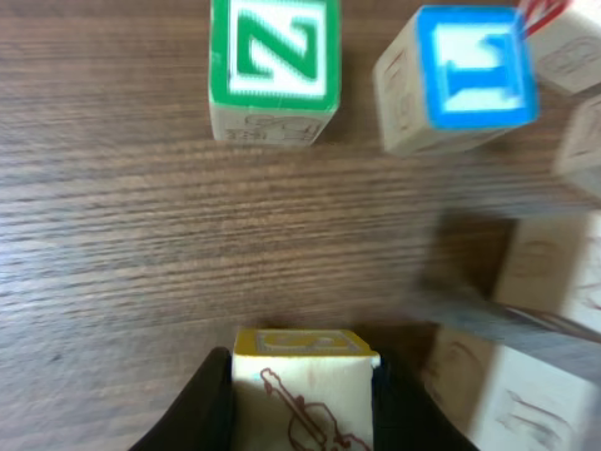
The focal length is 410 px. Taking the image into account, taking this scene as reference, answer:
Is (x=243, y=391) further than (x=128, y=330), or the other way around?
(x=128, y=330)

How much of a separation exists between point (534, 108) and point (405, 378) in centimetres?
7.7

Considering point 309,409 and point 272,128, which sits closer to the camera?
point 309,409

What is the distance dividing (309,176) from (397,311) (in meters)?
0.05

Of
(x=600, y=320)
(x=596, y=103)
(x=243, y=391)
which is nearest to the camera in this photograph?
(x=243, y=391)

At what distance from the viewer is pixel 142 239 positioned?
0.12 m

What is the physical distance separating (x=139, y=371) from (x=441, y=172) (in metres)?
0.11

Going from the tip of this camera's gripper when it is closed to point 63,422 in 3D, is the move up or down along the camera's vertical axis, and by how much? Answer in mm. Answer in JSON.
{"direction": "down", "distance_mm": 21}

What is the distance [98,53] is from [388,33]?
90 mm

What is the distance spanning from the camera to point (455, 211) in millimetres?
131

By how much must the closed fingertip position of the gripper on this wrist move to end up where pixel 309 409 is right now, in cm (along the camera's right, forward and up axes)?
(0.2, -1.2, -0.4)

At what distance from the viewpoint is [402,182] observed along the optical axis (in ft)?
0.42

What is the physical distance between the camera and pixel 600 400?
138mm

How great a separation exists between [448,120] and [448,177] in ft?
0.12

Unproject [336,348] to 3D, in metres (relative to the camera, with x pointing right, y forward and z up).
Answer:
(0.008, 0.090, -0.027)

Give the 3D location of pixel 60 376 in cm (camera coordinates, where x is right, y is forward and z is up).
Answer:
(-6.6, 11.2, -4.2)

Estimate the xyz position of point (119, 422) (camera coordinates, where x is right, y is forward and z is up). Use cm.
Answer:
(-5.1, 11.4, -5.6)

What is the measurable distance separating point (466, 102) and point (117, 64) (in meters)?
0.10

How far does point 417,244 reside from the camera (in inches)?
5.07

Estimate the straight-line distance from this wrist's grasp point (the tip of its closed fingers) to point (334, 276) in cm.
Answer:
3.6

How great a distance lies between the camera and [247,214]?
122mm

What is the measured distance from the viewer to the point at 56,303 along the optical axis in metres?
0.11

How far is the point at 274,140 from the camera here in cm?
11.9

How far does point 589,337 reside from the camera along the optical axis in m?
0.11

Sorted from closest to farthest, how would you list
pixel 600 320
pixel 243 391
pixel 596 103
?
1. pixel 243 391
2. pixel 600 320
3. pixel 596 103

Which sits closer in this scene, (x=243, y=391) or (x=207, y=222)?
(x=243, y=391)

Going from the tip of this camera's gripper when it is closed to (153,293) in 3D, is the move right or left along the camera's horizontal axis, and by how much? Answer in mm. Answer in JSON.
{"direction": "left", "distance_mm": 42}
